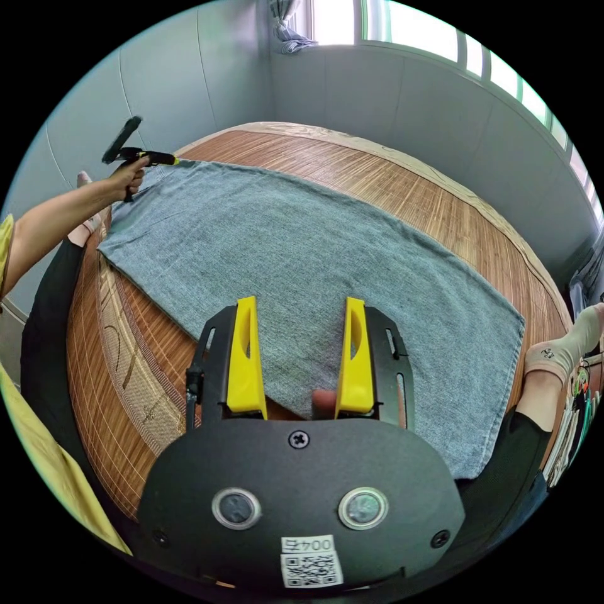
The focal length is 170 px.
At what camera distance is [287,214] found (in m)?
0.199

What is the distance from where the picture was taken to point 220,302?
16.6cm

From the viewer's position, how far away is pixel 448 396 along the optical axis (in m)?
0.111
